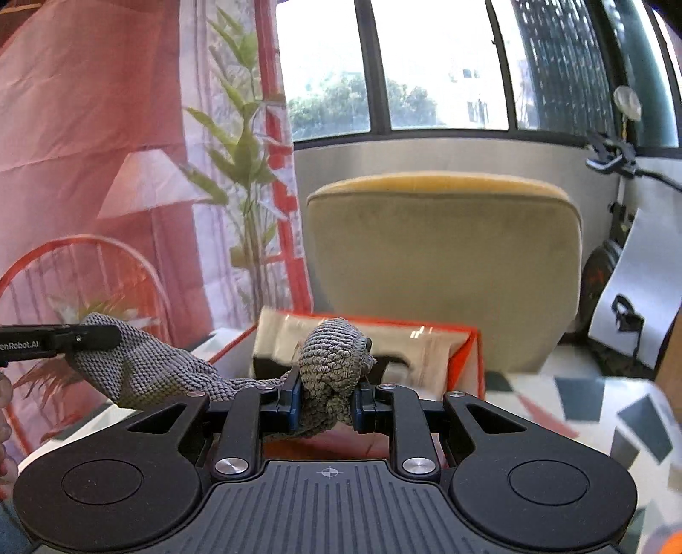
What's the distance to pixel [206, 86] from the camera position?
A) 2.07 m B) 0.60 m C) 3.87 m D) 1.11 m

B)

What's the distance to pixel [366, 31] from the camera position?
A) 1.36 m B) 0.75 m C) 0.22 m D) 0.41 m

A)

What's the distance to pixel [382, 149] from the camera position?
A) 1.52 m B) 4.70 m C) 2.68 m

A)

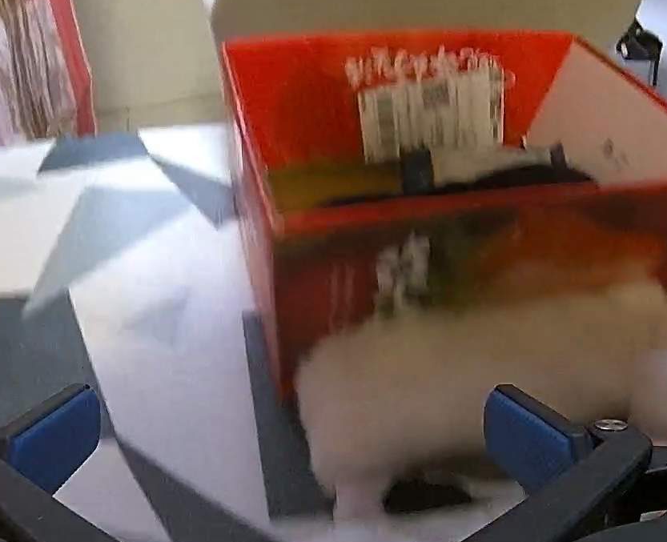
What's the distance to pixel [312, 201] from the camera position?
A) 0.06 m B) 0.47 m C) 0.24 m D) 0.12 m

B)

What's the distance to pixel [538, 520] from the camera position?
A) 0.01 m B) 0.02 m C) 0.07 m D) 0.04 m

C)

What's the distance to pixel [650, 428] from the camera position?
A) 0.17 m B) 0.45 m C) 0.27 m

C)

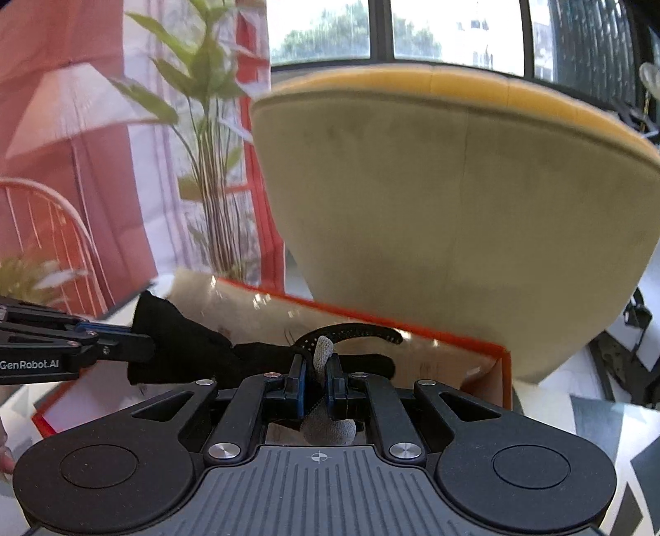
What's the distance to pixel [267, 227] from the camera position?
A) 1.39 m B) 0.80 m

B)

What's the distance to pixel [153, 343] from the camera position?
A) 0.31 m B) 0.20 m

B)

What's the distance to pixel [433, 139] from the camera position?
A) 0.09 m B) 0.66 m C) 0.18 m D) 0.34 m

C)

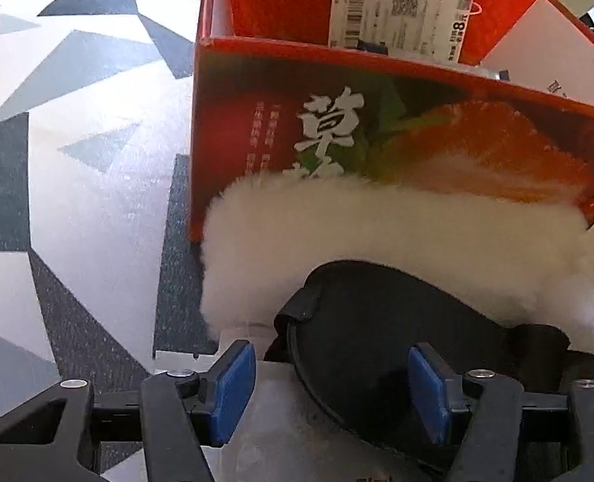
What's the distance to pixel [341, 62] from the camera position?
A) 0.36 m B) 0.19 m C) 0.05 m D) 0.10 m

B)

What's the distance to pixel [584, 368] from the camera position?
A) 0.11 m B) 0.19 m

B)

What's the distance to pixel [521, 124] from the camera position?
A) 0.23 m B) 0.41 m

A)

